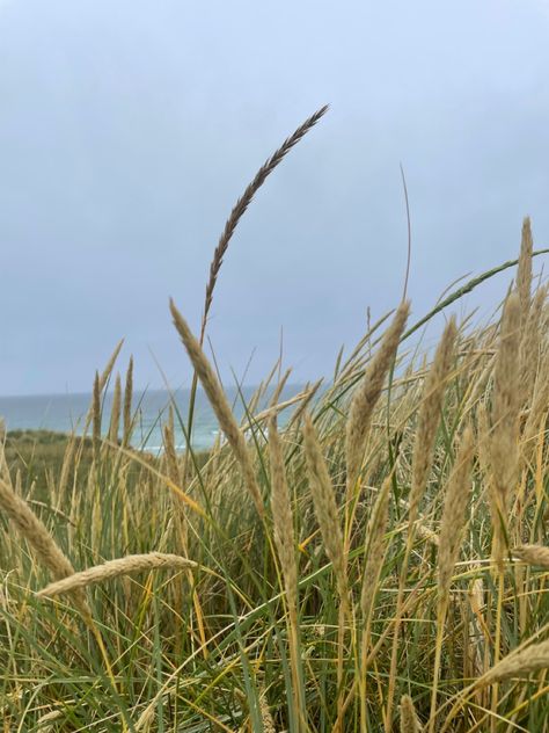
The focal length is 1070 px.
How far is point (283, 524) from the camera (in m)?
0.955
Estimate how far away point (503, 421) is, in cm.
95.3
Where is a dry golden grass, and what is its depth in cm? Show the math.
Location: (117, 571)
Edges: (38, 592), (191, 560)
Apparent span = sqrt((191 - 38)^2 + (592 - 560)^2) = 156 px
Physical span ≈ 14.0 cm
Distance from the camera = focal length * physical span / apparent span = 1070 * 14.0 / 156 = 96.0 cm
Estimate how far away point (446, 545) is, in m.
0.962
